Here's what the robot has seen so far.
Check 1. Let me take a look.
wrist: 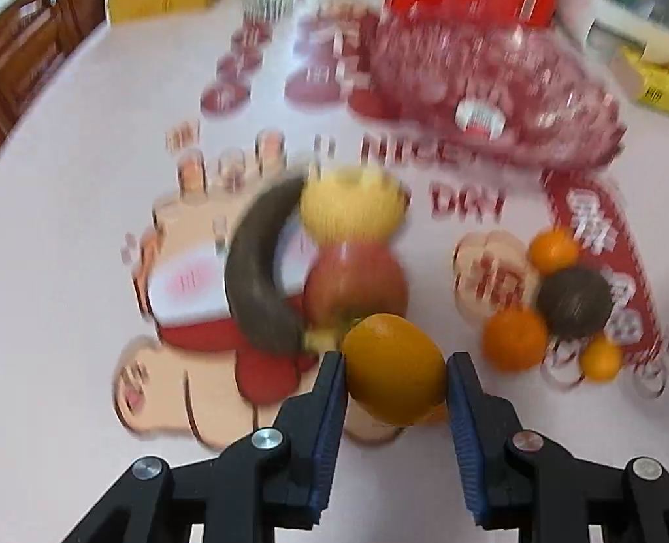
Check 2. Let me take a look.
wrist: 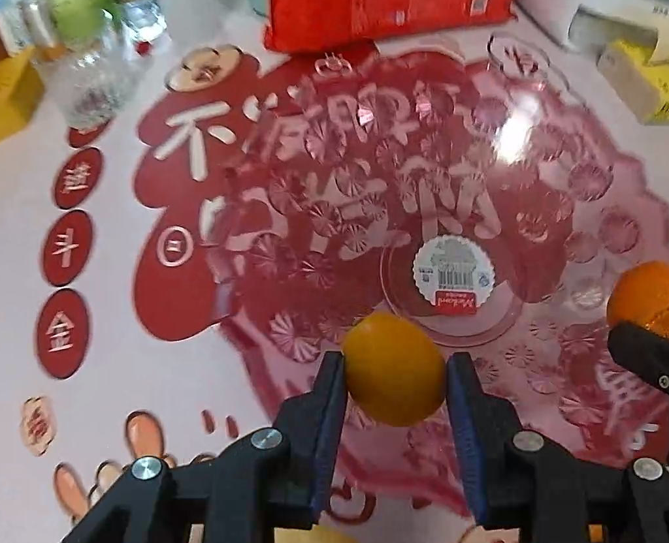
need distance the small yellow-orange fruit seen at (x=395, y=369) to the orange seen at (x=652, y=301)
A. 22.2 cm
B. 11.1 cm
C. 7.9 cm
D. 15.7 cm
B
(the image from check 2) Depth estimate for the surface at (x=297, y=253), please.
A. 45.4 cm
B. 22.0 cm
B
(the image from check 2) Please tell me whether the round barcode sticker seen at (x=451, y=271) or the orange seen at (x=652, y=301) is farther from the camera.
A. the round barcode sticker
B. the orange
A
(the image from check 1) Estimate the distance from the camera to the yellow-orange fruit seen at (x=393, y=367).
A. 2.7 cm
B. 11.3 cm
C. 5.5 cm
B
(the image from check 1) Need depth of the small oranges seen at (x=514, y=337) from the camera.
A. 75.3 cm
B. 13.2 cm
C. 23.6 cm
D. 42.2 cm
C
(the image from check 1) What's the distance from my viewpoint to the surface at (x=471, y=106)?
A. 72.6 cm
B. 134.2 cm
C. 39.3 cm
C
